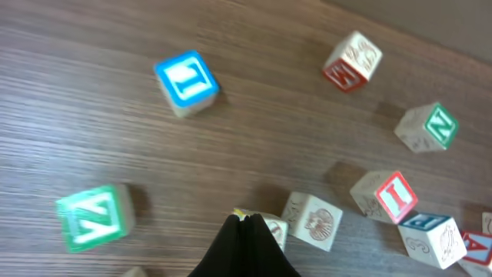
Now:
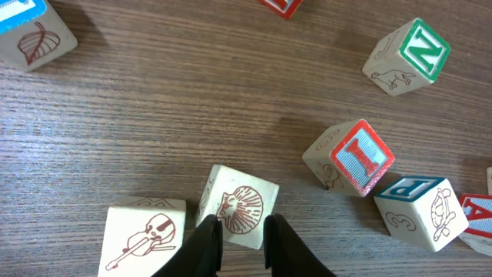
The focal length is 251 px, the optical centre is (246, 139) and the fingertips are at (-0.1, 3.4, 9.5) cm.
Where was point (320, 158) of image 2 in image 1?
[366, 194]
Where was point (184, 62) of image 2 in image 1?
[276, 118]
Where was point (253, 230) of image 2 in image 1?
[326, 239]
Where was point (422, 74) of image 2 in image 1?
[438, 142]
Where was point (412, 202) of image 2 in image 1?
[427, 232]
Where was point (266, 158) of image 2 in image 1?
[325, 190]
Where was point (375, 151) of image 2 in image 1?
[405, 193]
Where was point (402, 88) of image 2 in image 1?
[422, 148]
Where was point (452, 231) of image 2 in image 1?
[454, 256]
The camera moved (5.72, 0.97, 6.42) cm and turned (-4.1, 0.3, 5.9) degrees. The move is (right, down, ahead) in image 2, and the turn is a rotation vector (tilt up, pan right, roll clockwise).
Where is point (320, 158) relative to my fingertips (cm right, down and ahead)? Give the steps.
Match in image 1: (366, 194)
Lens distortion: small
With the camera's turn undone = (366, 194) rotated by (4.1, -0.3, -5.9) degrees = (367, 163)
Parallax in x = 367 − 320 = 47 px
Pixels from centre = 367 − 246 = 121 px
Depth = (focal length × move right − pixels from centre × move ahead) / parallax = (251 × 5.72 − 121 × 6.42) / 47 = (1435.72 − 776.82) / 47 = 658.9 / 47 = 14.0 cm
Right of the camera = (x − centre x) × depth / focal length = (320 − 246) × 14.0 / 251 = 4.1 cm
Down from the camera = (y − centre y) × depth / focal length = (158 − 139) × 14.0 / 251 = 1.1 cm
Offset = (right, down, depth) − fingertips = (4.1, 1.1, 14.0) − (-0.1, 3.4, 9.5) = (4.2, -2.3, 4.5) cm
Between the fingers? no
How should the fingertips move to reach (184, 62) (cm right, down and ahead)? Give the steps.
Match in image 1: (276, 118)
Lens distortion: small
With the camera's turn undone = (276, 118) rotated by (4.1, -0.3, -5.9) degrees = (272, 97)
Parallax in x = 272 − 184 = 88 px
Pixels from centre = 272 − 246 = 26 px
Depth = (focal length × move right − pixels from centre × move ahead) / parallax = (251 × 5.72 − 26 × 6.42) / 88 = (1435.72 − 166.92) / 88 = 1268.8 / 88 = 14.4 cm
Right of the camera = (x − centre x) × depth / focal length = (184 − 246) × 14.4 / 251 = -3.6 cm
Down from the camera = (y − centre y) × depth / focal length = (62 − 139) × 14.4 / 251 = -4.4 cm
Offset = (right, down, depth) − fingertips = (-3.6, -4.4, 14.4) − (-0.1, 3.4, 9.5) = (-3.5, -7.8, 4.9) cm
Between the fingers? no
